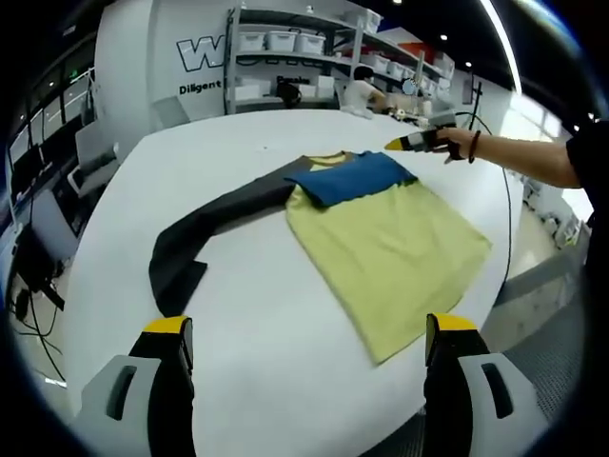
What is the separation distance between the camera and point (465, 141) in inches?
10.95

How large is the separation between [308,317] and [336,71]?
3320 millimetres

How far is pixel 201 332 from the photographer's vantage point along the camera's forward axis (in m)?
0.160

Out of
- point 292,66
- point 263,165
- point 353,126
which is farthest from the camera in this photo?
point 292,66

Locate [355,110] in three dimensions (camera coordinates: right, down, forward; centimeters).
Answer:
(28.6, -72.0, 106.6)

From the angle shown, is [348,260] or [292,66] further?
[292,66]

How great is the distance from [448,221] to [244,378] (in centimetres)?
41.7

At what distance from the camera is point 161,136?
64.5 cm

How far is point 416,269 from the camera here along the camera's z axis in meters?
0.241

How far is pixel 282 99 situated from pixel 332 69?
1271 millimetres

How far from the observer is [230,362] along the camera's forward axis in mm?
145

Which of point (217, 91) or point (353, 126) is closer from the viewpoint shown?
point (353, 126)

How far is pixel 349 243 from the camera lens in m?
0.266

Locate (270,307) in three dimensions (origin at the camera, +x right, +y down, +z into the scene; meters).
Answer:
(-0.039, 0.080, 0.194)

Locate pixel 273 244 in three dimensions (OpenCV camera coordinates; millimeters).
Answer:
(-45, 20, 258)

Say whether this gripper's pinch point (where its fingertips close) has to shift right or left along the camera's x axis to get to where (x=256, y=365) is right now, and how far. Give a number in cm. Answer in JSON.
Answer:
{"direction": "left", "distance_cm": 4.5}

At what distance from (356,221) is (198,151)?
471 millimetres

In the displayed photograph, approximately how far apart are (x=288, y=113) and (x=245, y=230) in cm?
86.4

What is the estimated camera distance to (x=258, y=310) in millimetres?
189

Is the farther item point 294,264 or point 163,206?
point 163,206

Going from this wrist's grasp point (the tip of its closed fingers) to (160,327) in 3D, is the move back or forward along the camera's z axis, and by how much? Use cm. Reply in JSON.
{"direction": "back", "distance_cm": 5.2}

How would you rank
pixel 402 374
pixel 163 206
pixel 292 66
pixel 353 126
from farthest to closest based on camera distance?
pixel 292 66
pixel 353 126
pixel 163 206
pixel 402 374

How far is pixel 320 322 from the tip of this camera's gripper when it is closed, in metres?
0.076

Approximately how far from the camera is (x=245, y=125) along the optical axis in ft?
2.301

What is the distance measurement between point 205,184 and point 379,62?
3.073 m

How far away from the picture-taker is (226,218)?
0.873 ft

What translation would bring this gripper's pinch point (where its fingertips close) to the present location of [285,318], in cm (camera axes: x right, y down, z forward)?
(-2.0, 3.9, 6.2)
